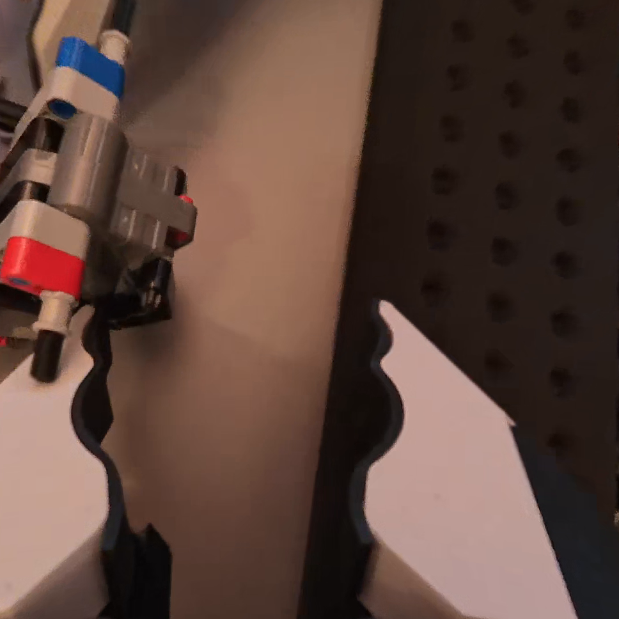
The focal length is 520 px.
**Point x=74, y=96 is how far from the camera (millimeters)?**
~107 mm

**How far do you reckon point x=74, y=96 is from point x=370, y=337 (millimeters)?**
~114 mm

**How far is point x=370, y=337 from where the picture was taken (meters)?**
~0.179 m

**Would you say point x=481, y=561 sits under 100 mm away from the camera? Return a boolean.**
true

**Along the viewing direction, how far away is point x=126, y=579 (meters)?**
~0.143 m

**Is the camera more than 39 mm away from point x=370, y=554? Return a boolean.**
true

